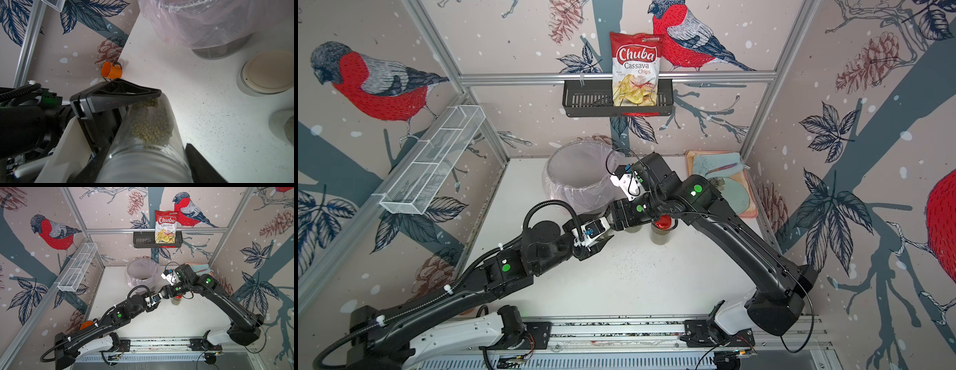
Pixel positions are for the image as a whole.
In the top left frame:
Tell me the horizontal and vertical moves to align the end effector with the beige-lidded jar at pixel x=268, y=72. Measure in m. Answer: Correction is 0.235m right and 0.027m up.
how far is the beige-lidded jar at pixel x=268, y=72 in front of gripper along the direction its pointing
Measure in m. Answer: Still 0.133m.
